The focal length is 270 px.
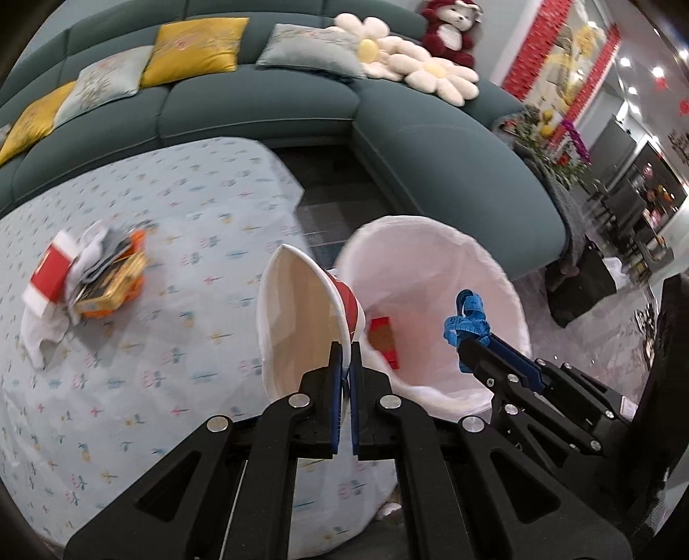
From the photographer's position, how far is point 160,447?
14.7 cm

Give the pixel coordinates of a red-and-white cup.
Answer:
(302, 328)

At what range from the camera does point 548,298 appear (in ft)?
3.45

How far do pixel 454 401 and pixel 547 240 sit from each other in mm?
687

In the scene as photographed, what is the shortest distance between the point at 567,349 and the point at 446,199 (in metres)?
1.07

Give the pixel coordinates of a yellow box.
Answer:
[110, 289]

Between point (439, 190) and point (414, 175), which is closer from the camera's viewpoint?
point (439, 190)

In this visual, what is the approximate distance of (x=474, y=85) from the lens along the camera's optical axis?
101.8 centimetres

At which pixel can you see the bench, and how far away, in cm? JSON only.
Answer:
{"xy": [129, 388], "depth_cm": 16.4}

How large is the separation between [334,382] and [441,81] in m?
1.48

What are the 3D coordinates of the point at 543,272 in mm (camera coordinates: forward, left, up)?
(1189, -1115, 43)

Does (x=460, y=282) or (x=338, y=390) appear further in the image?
(x=460, y=282)

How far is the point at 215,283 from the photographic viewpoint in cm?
24.5

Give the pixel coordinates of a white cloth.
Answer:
(41, 336)

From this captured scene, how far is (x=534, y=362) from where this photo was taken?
12.6cm

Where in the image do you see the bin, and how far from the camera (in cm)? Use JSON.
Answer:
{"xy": [438, 276], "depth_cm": 39.3}

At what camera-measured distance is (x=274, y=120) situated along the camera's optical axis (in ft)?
2.39

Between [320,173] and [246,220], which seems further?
[320,173]

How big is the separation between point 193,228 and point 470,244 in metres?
0.36

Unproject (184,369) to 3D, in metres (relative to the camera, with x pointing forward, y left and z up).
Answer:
(0.192, 0.141, -0.078)

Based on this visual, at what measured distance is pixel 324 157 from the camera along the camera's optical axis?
1.17 meters

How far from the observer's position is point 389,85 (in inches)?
36.54
